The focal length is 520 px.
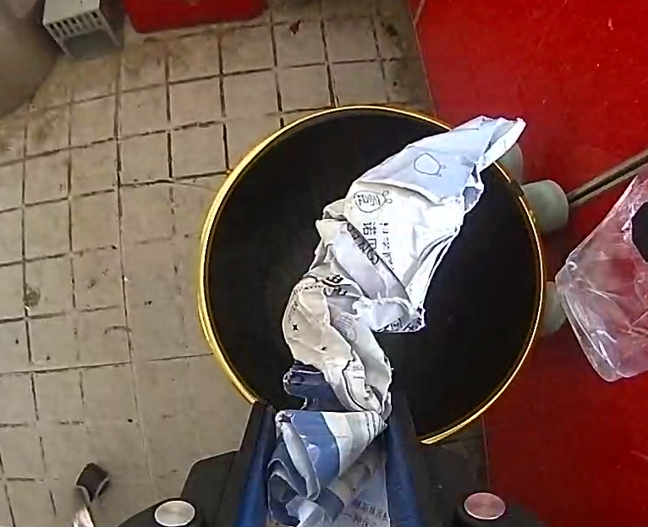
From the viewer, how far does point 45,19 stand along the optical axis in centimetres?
78.4

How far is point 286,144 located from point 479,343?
0.240 m

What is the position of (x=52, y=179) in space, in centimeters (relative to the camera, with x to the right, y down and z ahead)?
(-52.6, -16.7, 89.8)

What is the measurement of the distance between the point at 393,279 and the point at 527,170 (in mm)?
450

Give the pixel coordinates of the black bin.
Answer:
(270, 277)

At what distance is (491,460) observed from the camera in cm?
77.5

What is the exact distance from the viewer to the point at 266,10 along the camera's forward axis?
972 millimetres

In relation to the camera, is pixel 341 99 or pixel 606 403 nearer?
pixel 606 403

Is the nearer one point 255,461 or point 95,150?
point 255,461

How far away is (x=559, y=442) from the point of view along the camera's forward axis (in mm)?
513

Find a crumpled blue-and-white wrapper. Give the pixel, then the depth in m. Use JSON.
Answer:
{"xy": [371, 277], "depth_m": 0.123}

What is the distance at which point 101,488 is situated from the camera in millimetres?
796

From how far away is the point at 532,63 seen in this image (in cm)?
46.3

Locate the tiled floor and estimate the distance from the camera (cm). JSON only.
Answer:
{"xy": [84, 176], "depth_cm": 90.3}

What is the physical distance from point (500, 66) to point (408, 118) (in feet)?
0.780

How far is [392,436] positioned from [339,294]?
0.036 metres

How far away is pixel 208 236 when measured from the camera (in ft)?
1.183

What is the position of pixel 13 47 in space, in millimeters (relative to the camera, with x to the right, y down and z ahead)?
(-578, -411, 783)

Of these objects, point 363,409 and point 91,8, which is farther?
point 91,8

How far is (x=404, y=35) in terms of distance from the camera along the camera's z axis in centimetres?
96.1
